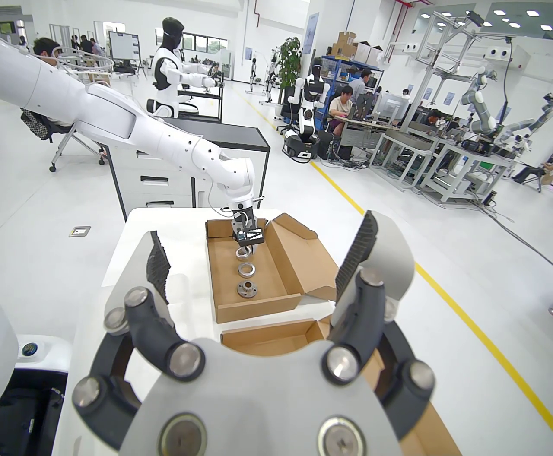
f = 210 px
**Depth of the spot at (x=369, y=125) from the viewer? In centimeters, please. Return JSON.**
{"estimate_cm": 365.2}

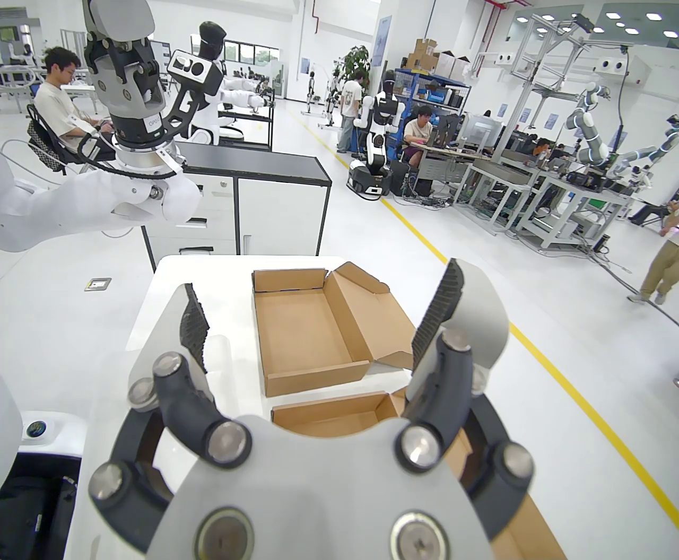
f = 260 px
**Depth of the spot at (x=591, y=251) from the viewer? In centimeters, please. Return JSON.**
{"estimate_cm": 346.0}

